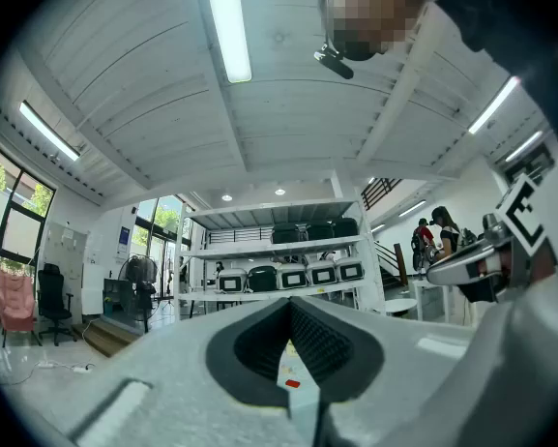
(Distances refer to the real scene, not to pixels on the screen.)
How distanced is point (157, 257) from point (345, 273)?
6230 millimetres

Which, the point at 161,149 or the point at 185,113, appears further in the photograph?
the point at 161,149

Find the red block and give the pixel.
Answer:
[291,382]

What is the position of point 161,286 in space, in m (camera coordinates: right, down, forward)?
(-4.436, 2.328, 4.385)

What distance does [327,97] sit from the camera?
130.3 cm

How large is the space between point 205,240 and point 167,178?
149.1 centimetres

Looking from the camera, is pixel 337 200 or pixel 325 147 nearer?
pixel 337 200

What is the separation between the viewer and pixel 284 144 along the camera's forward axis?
77.26 inches

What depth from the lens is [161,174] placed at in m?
2.167

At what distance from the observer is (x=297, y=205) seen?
146.5 centimetres

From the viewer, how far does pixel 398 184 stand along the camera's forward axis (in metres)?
3.878

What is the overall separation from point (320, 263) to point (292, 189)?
4.544 m

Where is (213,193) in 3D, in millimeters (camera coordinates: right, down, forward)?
(-2931, -1315, 6174)

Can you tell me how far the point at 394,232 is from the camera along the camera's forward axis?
16.093 ft

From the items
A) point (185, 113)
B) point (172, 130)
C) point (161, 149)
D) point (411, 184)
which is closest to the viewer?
point (185, 113)

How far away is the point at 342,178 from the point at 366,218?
3.254 feet

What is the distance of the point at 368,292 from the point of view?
4.879ft

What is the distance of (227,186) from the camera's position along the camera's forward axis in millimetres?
2339
